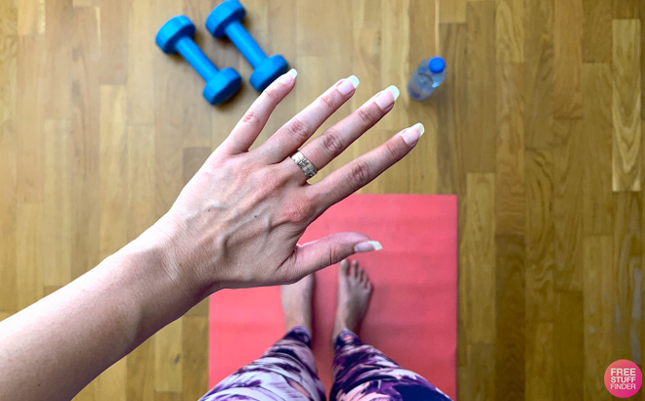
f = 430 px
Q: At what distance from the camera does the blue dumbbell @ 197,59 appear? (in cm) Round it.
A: about 98 centimetres
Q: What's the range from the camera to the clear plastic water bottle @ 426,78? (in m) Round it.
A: about 0.98 metres
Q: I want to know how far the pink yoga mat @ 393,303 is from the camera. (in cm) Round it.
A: about 103 centimetres
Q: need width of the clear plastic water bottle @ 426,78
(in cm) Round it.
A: about 6 centimetres
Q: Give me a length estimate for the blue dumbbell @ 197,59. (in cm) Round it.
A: about 22 centimetres
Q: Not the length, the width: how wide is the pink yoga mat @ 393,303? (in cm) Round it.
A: about 63 centimetres
